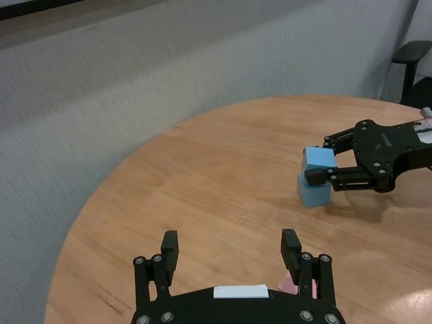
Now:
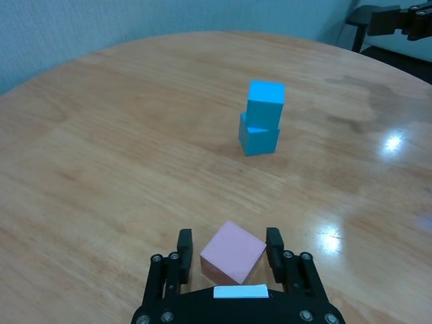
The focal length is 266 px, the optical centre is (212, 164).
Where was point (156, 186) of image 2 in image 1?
[236, 235]
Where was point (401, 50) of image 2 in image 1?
out of view
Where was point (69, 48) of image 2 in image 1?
[157, 126]
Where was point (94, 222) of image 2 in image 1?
[194, 263]
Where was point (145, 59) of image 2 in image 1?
[213, 128]
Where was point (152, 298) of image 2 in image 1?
on the gripper
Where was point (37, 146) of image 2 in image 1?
[145, 205]
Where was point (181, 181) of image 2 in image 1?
[254, 230]
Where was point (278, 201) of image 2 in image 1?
[335, 245]
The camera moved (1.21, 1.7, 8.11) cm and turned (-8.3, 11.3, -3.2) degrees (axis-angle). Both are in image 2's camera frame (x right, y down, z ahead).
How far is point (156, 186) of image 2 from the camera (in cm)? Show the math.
Match in image 1: (236, 235)
Lens distortion: small
With the camera's turn undone = (236, 235) rotated by (8.3, -11.3, 3.2) degrees = (181, 195)
Parallax in x = 181 - 156 = 25 px
Pixels from centre = 181 - 212 = -31 px
Depth = (focal length × move right - pixels from centre × move ahead) / parallax = (266 × 1.21 - (-31) × 8.11) / 25 = (321.86 - (-251.41)) / 25 = 573.27 / 25 = 22.9 cm
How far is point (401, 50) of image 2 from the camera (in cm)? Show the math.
Match in image 1: out of view, so can't triangulate
Depth ≈ 109.5 cm
